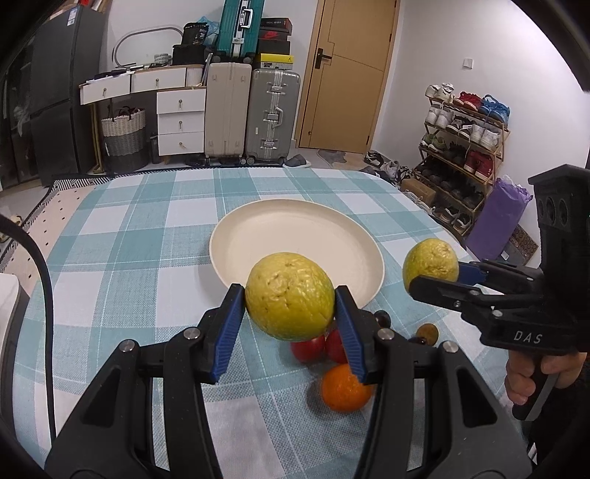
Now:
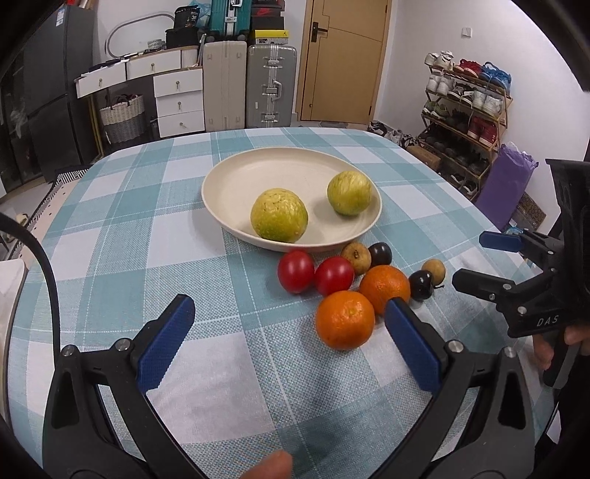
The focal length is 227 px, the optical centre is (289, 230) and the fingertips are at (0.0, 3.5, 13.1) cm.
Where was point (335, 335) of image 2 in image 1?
[339, 403]
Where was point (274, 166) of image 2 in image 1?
[281, 219]
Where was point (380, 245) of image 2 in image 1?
[381, 313]
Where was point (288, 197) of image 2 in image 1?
[297, 267]
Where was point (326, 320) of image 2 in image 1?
[332, 391]
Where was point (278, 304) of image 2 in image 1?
[287, 370]
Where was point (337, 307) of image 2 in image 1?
[342, 381]
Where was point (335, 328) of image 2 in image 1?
[339, 398]
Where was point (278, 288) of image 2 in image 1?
[287, 354]
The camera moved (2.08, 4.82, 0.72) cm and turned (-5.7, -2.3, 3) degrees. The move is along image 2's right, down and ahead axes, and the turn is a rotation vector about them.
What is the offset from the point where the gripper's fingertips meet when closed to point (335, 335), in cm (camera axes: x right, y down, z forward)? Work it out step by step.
Same point in image 1: (339, 403)
Lens distortion: too large to triangulate
Depth by eye ≈ 14.1 cm
Right of the camera ≈ 3.2 cm
Down from the camera ≈ 7.1 cm
From the fingertips = (right, down, depth) - fingertips = (3.2, 7.1, 14.1) - (0.0, 3.5, 13.1) = (3.2, 3.6, 1.0) cm
Would the fingertips close on that exact spot? no
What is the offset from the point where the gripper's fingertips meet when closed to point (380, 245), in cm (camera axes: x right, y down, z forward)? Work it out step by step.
Same point in image 1: (381, 313)
Lens distortion: too large to triangulate
Depth by eye ≈ 21.3 cm
Right of the camera ≈ 9.1 cm
Down from the camera ≈ 1.5 cm
From the fingertips = (right, down, depth) - fingertips = (9.1, 1.5, 21.3) - (0.0, 3.5, 13.1) = (9.1, -2.0, 8.2) cm
Would the fingertips close on that exact spot? no
